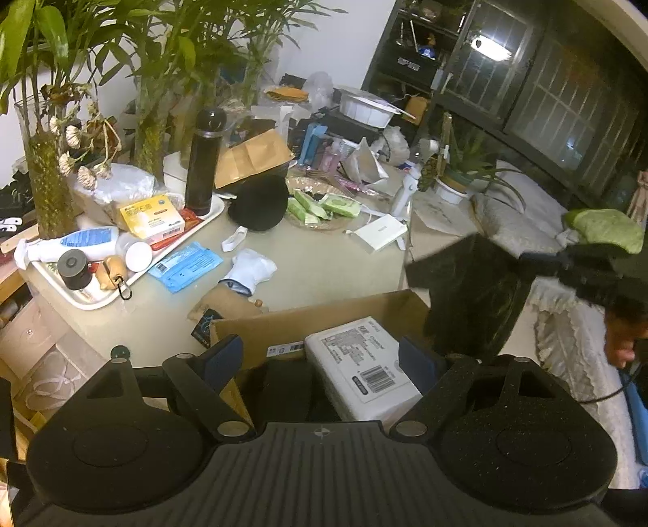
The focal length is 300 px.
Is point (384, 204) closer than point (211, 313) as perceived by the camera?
No

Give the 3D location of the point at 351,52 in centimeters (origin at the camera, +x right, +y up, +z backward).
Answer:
(15.9, 114.0, -125.9)

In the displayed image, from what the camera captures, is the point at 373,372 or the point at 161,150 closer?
the point at 373,372

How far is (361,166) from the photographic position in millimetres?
933

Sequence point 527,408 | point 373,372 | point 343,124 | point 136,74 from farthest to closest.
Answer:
1. point 343,124
2. point 136,74
3. point 373,372
4. point 527,408

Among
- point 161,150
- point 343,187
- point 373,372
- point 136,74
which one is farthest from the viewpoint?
point 343,187

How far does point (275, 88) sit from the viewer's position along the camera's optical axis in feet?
3.38

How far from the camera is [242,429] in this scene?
59 millimetres

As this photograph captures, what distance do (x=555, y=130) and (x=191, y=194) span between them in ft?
8.38

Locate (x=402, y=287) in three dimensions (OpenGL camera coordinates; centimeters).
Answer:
(19.1, -3.8, -68.5)

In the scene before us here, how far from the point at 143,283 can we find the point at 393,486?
50.7cm

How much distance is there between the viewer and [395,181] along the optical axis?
1.20 meters

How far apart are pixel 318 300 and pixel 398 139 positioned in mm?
1002

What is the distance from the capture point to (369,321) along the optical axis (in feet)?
1.13

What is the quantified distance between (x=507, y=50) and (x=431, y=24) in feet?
3.41

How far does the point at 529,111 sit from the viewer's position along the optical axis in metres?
1.65

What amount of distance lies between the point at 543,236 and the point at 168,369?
6.784 feet

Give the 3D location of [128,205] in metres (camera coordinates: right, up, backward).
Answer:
(-0.384, 0.130, -0.499)

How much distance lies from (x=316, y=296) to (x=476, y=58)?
7.451 ft

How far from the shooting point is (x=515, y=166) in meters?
1.80

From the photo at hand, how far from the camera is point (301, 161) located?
38.74 inches

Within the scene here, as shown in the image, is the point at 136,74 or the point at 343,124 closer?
the point at 136,74

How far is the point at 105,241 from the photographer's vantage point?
1.376ft
